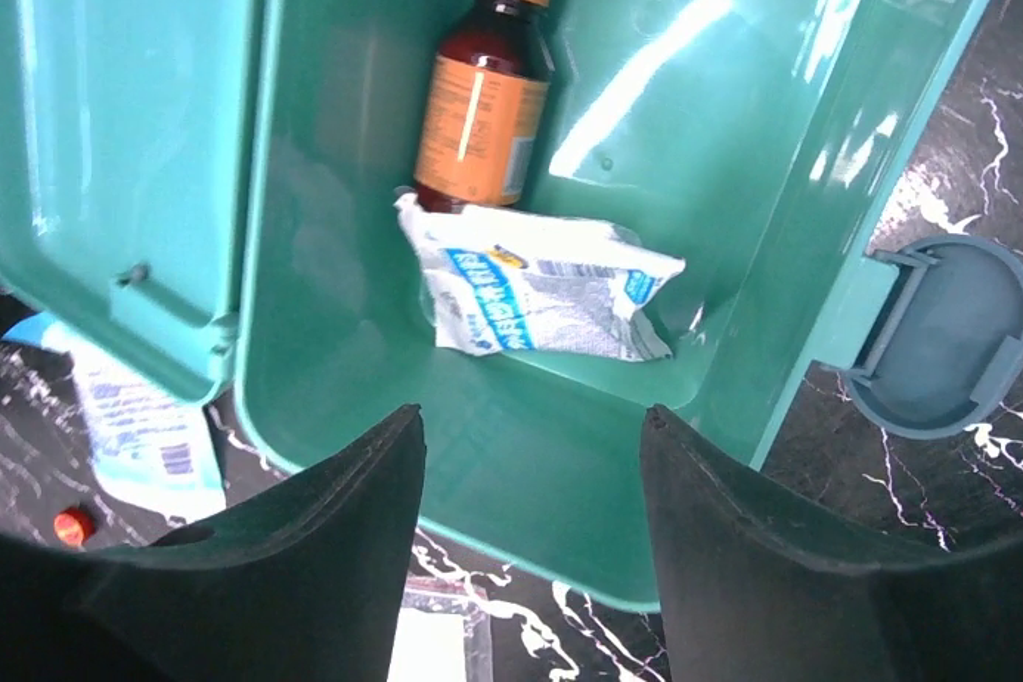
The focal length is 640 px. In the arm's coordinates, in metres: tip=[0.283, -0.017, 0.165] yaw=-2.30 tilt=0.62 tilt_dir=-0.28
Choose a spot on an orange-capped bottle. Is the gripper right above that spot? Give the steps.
Orange-capped bottle: at (492, 68)
Going straight down, the gripper lands at: (607, 304)
Error right in the picture ~ -0.045 m
Error up in the picture ~ 0.083 m
Picture right, in the arm's axes = (cos(yaw), sin(yaw)) = (cos(-2.30), sin(-2.30)) = (-0.666, -0.746)
Picture up, in the arm's axes = (-sin(yaw), cos(yaw)) = (0.746, -0.666)
Move = error right * picture right + error up * picture up = -0.045 * (-0.666, -0.746) + 0.083 * (0.746, -0.666) = (0.092, -0.022) m
Target = tip + move = (0.283, -0.017) + (0.092, -0.022) = (0.375, -0.039) m
Length of the move = sqrt(0.092**2 + (-0.022)**2) = 0.095 m
Lined up (within 0.02 m)? 0.095 >= 0.02, so no
